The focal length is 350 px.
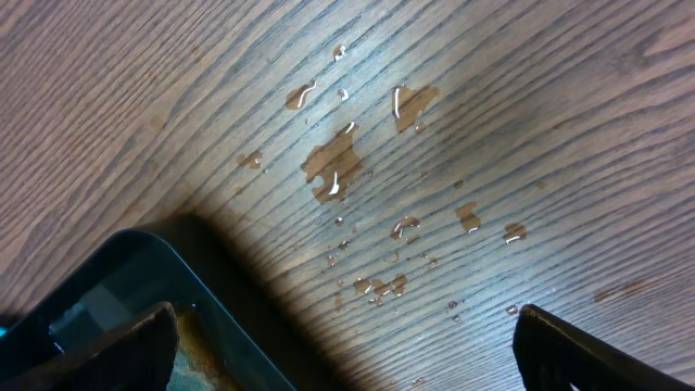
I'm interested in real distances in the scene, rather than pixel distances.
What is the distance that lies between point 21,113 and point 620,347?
0.39 m

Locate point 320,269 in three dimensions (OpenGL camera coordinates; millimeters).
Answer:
(-14, -47, -217)

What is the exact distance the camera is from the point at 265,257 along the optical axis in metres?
0.22

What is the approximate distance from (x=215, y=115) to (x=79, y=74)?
8.9 cm

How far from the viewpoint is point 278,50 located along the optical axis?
0.18 m

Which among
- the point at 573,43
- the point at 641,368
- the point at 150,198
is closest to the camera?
the point at 641,368

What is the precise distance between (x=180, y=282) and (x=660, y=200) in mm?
279

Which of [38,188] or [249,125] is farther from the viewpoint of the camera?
[38,188]

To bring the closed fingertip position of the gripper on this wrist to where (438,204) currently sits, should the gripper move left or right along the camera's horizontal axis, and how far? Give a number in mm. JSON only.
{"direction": "right", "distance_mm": 51}

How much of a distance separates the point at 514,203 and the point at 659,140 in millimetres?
70

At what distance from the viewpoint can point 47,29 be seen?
0.670ft

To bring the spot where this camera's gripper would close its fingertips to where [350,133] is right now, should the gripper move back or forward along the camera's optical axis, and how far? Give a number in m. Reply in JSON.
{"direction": "forward", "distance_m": 0.095}

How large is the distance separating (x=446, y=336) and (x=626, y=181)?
0.13m

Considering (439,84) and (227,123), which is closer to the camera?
(439,84)

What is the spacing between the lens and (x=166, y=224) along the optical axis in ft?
0.64

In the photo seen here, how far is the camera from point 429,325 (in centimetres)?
21.5

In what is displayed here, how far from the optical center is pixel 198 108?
20.1cm

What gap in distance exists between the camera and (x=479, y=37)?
167 millimetres

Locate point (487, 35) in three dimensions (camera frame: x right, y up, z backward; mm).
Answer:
(68, 75, -166)

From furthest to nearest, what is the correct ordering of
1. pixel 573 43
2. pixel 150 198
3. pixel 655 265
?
pixel 150 198 > pixel 655 265 > pixel 573 43

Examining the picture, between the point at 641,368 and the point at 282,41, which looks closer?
the point at 641,368

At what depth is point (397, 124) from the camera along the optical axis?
0.18 metres

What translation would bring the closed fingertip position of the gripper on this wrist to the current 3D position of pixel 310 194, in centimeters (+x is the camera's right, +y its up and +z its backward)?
(-2.0, 3.4, -11.0)

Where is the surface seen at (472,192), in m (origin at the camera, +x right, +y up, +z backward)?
(0.069, 0.001, -0.188)

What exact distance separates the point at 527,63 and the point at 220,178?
175mm

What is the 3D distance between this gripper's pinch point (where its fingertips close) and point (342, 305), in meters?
0.13

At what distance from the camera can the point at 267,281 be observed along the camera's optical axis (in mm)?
227
